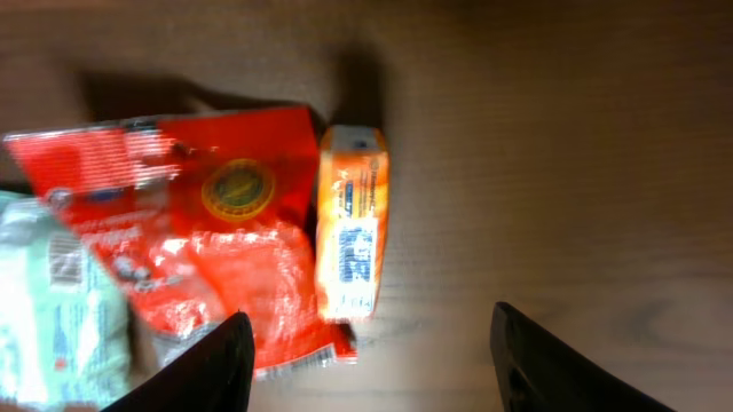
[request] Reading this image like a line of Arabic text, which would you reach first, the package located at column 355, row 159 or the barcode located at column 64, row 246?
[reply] the package
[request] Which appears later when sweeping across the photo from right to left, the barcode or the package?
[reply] the barcode
